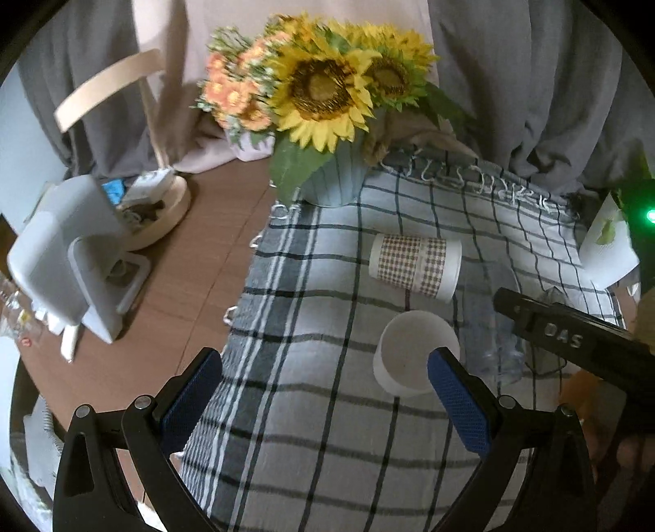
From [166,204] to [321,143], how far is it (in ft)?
1.01

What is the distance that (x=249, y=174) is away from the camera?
1.440ft

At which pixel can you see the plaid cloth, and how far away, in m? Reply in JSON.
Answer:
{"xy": [311, 430], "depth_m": 0.202}

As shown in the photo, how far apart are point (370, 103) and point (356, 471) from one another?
0.30 meters

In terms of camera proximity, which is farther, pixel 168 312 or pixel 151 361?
pixel 168 312

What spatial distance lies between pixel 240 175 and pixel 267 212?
0.14 metres

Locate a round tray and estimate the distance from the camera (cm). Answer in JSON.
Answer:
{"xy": [166, 212], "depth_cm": 34.1}

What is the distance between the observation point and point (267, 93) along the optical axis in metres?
0.16

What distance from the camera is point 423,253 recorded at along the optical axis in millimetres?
239

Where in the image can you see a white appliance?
(70, 262)

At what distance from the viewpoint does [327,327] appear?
0.849 ft

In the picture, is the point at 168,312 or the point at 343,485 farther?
the point at 168,312

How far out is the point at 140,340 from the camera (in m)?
0.26

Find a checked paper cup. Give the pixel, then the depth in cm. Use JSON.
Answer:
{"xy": [416, 264], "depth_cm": 24.0}

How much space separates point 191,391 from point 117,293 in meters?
0.33

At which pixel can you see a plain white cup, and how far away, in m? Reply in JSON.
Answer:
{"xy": [414, 352], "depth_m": 0.182}

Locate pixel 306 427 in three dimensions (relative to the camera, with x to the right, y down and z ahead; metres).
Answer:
(-0.017, 0.138, 0.204)

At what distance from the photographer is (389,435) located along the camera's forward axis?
0.20 m

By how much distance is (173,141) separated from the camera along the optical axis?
413mm

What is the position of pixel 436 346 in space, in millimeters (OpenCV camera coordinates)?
(89, 55, 183)

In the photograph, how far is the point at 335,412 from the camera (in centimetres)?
21.1

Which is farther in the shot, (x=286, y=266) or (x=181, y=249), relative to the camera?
(x=181, y=249)
